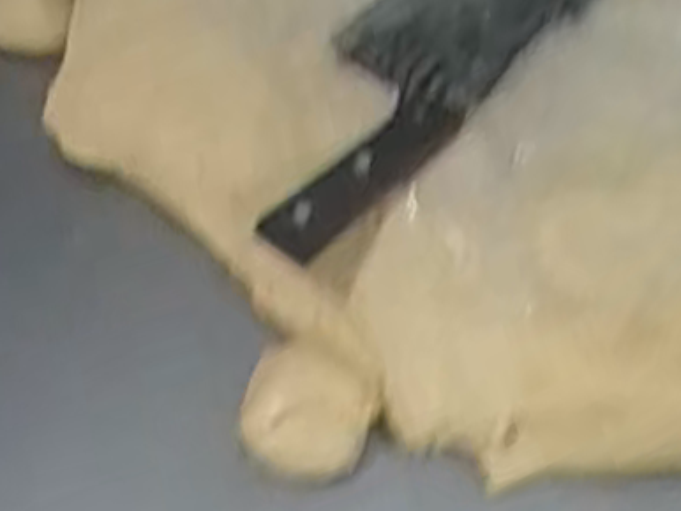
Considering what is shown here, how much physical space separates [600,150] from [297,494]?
0.678 ft

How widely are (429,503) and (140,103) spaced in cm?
27.2

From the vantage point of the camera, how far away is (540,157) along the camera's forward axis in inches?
23.26

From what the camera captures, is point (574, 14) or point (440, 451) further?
point (574, 14)

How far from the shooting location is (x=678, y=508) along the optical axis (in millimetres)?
570

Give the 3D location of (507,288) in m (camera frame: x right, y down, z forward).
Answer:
(0.071, 0.014, 0.562)

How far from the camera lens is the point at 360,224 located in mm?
580

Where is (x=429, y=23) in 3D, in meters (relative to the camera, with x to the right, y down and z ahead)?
(0.042, -0.111, 0.635)

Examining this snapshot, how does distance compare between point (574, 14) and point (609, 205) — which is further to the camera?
point (574, 14)

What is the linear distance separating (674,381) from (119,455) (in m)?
0.24

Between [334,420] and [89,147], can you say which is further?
[89,147]

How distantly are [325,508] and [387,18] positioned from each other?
0.771 feet

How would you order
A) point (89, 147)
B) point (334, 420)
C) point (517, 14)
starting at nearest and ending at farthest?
point (334, 420), point (517, 14), point (89, 147)

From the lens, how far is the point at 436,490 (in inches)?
22.19

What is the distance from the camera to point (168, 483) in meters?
0.56

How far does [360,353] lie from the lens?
1.851ft

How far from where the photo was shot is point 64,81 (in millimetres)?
679

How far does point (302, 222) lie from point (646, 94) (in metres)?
0.18

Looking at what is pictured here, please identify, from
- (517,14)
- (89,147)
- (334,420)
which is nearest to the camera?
(334,420)

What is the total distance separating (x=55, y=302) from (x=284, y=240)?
4.29 inches

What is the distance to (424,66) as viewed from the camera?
62.4 cm

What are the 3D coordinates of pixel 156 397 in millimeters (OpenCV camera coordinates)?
(-80, 62, 566)

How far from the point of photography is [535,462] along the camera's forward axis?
0.57m
